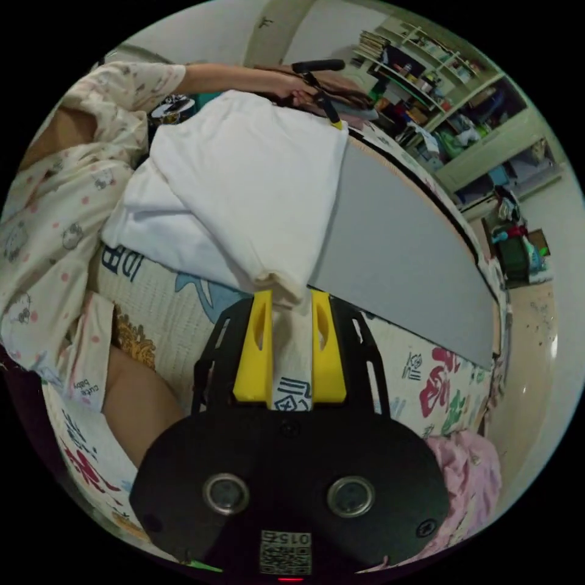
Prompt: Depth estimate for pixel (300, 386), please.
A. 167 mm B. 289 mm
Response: B

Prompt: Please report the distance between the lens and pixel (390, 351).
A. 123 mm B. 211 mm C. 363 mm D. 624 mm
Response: C

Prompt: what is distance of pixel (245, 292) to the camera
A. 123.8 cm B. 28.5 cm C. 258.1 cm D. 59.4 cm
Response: B

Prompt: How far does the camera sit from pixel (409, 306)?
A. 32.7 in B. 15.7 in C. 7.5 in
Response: B

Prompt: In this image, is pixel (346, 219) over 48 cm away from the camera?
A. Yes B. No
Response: B

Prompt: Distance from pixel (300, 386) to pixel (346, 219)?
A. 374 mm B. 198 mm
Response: A

